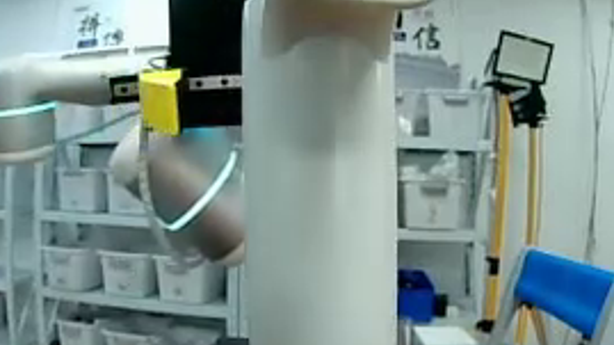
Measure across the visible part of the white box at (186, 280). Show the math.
Actual size ~ 32.2 cm
Edges: (158, 277), (222, 285)
Apparent size = sqrt((222 - 158)**2 + (285 - 277)**2) = 64 px
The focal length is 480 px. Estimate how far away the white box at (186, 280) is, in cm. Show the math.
Depth = focal length * actual size / apparent size = 480 * 32.2 / 64 = 241.5 cm
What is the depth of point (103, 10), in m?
2.800
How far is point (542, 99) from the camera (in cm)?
211.4
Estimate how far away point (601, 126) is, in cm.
263.7
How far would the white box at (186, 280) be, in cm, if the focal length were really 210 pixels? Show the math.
Depth = focal length * actual size / apparent size = 210 * 32.2 / 64 = 105.7 cm
